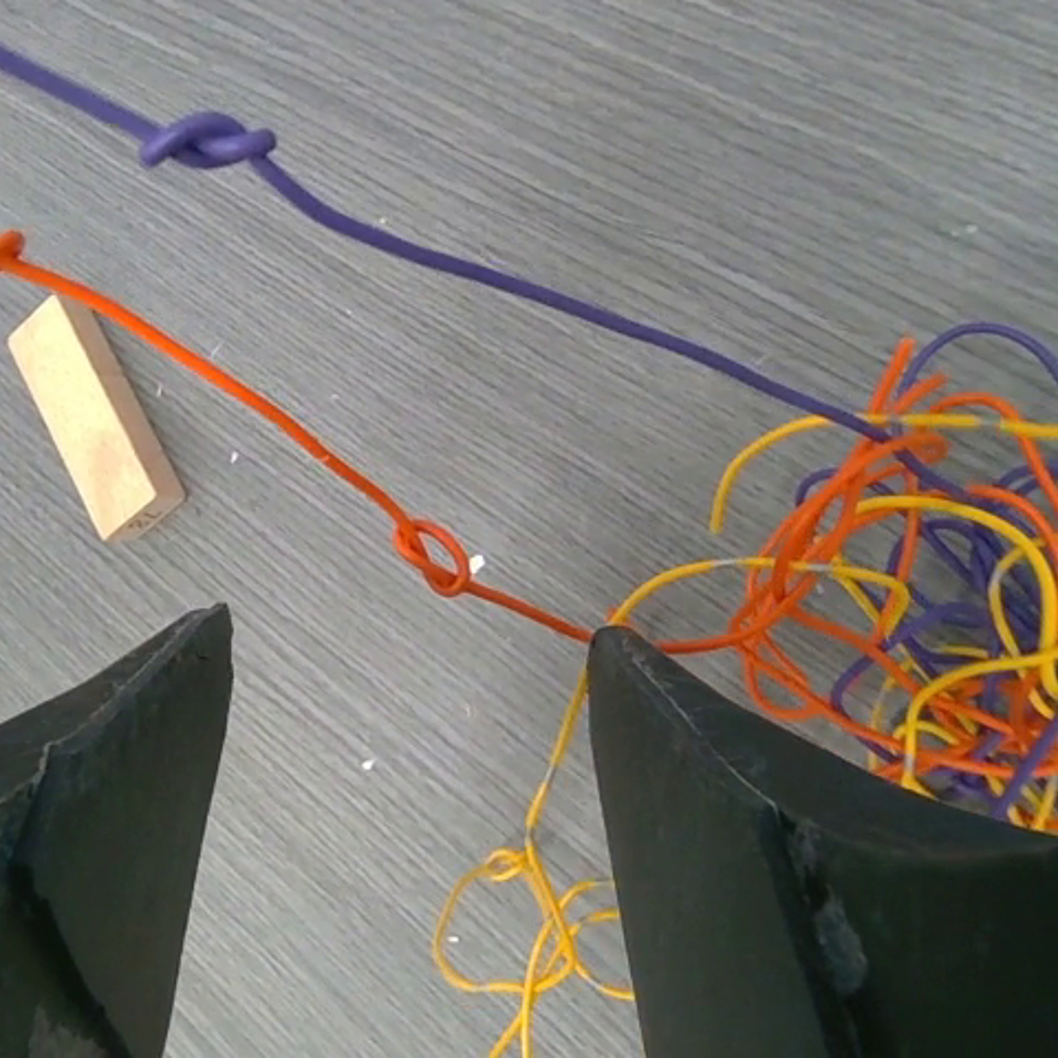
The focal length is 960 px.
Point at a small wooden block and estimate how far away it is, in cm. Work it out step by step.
Location: (78, 384)
Edges: (40, 310), (149, 527)
Apparent size = √((149 - 40)² + (527 - 310)²) = 243 px
True size ≈ 7.6 cm
Depth = focal length × true size / apparent size = 960 × 7.6 / 243 = 30.0 cm
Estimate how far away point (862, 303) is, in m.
0.21
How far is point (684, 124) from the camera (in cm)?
22.6
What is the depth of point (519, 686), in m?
0.24
